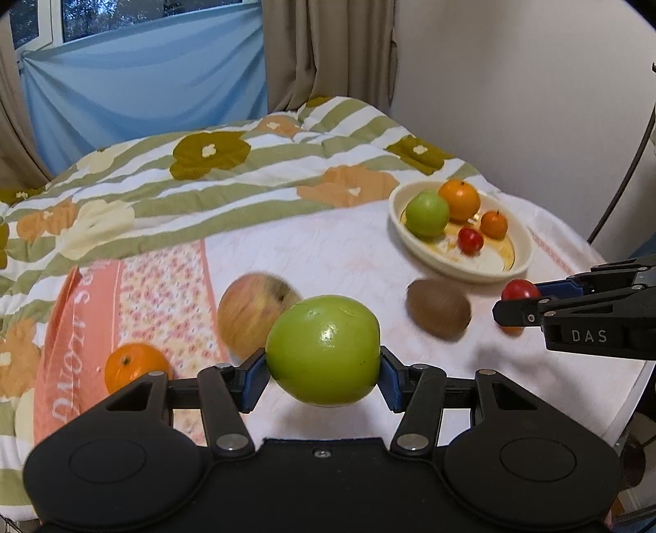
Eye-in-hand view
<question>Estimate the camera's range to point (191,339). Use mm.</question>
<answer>258</answer>
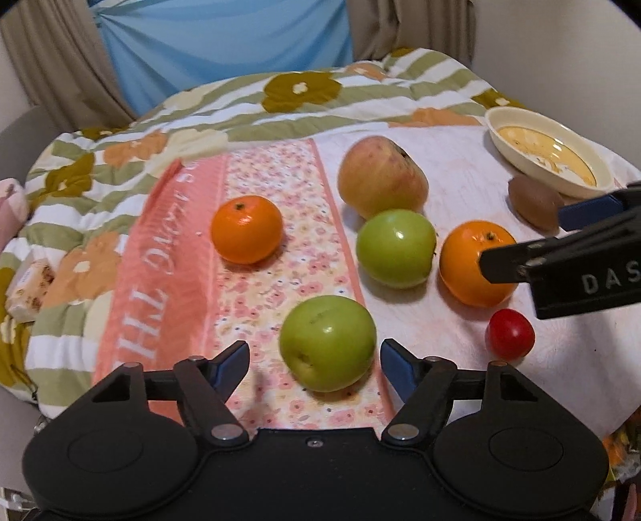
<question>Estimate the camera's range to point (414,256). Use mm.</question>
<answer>178</answer>
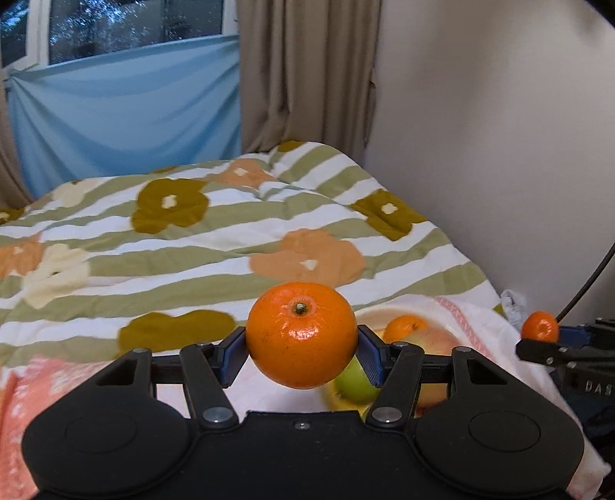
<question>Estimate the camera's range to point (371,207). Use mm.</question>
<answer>921</answer>
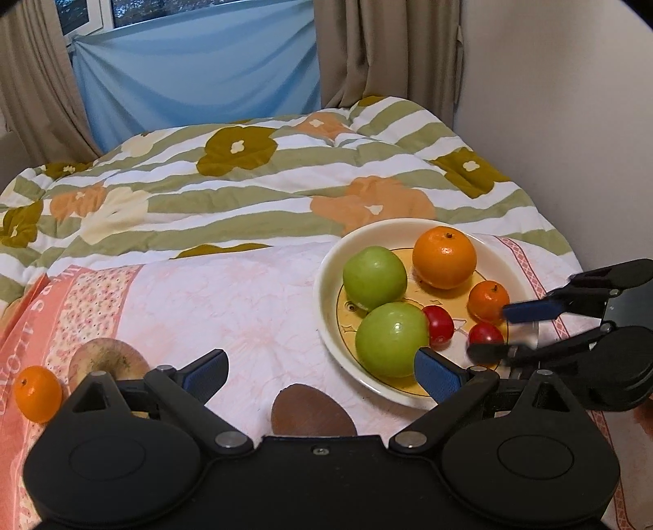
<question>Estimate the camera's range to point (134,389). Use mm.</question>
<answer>85</answer>
